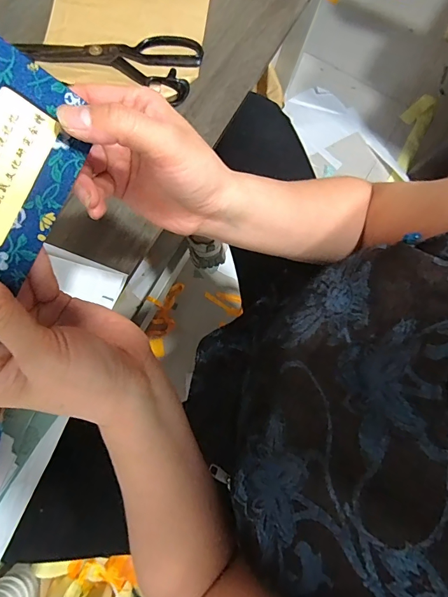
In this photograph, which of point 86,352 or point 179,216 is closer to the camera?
point 86,352

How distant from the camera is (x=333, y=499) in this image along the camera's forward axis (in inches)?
9.07

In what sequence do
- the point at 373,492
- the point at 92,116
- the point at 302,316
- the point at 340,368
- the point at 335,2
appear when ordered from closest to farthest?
1. the point at 92,116
2. the point at 373,492
3. the point at 340,368
4. the point at 302,316
5. the point at 335,2

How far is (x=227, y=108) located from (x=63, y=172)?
1.082ft

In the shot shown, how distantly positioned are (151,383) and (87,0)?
1.715ft

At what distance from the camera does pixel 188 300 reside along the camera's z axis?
114.5cm

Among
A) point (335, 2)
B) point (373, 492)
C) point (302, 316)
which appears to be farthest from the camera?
point (335, 2)

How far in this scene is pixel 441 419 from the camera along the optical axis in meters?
0.19

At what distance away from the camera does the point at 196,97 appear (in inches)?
18.12

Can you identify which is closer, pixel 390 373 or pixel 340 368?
pixel 390 373

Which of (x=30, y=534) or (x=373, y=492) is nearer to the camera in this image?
(x=373, y=492)

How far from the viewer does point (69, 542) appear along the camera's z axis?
48.2 cm

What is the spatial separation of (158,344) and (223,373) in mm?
637

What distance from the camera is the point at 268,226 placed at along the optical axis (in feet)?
1.00

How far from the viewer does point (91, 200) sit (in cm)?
21.2

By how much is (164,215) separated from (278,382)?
0.16 metres

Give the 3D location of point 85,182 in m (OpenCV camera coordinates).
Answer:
(-0.082, -0.069, 0.215)

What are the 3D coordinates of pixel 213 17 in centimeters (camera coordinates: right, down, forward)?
(-1.5, -38.0, 48.7)

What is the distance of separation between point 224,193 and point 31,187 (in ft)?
0.39

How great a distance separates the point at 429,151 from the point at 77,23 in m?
1.15

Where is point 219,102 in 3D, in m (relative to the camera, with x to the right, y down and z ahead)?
(-0.006, -0.249, 0.466)

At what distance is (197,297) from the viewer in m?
1.15

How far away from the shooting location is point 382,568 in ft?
0.65
